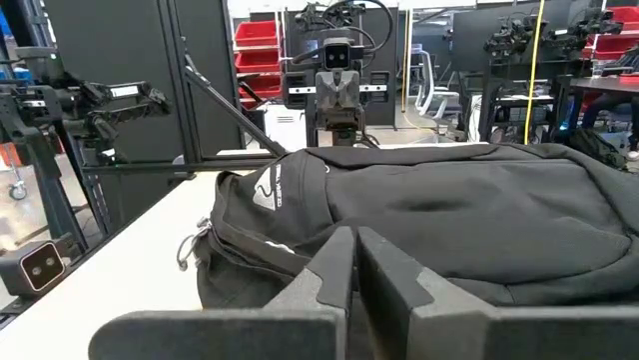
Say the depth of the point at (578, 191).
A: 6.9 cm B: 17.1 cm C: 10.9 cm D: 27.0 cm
D
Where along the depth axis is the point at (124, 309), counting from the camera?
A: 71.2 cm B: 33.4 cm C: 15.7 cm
B
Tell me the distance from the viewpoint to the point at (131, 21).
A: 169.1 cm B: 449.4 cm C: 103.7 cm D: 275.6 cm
C
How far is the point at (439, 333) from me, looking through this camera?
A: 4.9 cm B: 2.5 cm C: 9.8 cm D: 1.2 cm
A
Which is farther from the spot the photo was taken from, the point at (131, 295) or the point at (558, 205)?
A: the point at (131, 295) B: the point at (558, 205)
A
